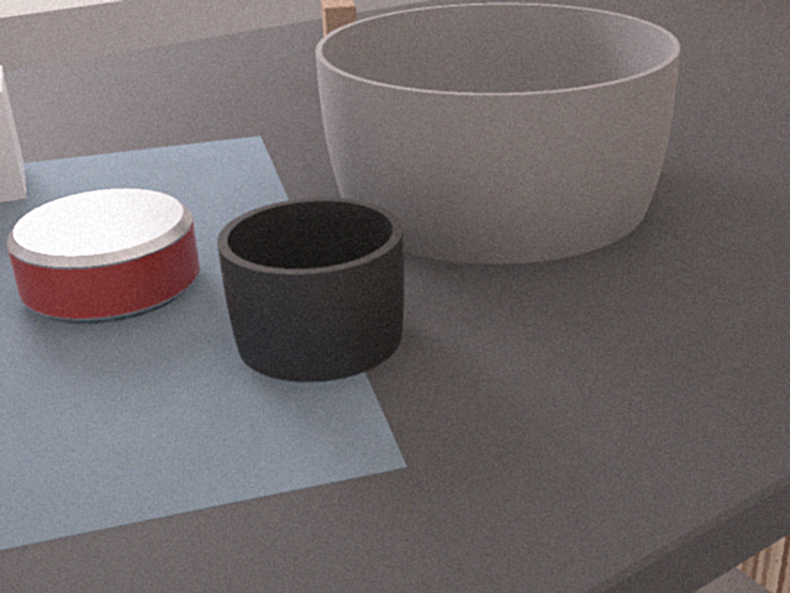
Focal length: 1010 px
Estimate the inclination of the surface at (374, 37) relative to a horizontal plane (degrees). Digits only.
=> 89
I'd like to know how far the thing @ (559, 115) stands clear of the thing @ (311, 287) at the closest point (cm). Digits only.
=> 4.5
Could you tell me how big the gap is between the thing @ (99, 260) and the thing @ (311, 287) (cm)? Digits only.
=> 4.1
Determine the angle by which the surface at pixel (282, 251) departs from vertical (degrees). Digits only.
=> 2
